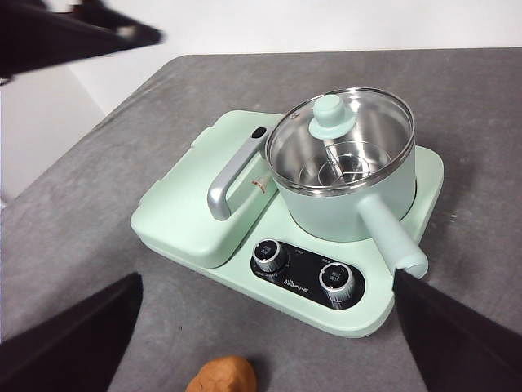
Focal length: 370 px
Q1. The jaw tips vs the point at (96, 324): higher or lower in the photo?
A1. higher

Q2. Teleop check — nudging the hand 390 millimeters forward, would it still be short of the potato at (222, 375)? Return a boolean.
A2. false

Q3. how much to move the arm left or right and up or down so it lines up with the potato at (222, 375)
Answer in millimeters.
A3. left: 45 millimeters, down: 225 millimeters

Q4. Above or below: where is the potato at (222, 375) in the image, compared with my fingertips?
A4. below

